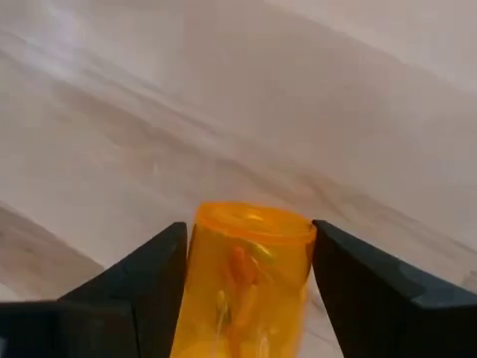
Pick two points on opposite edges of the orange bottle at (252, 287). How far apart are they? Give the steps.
True size ≈ 3.7 cm
Endpoints: (187, 277), (305, 296)
Apparent size = √((305 − 187)² + (296 − 277)²) = 120 px
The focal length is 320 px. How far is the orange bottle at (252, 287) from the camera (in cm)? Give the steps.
Distance = focal length × true size / apparent size = 320 × 3.7 / 120 = 9.9 cm
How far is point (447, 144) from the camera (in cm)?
10.9
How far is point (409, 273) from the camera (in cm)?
6.7
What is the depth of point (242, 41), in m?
0.122
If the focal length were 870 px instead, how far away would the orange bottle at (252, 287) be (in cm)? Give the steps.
Distance = focal length × true size / apparent size = 870 × 3.7 / 120 = 26.8 cm
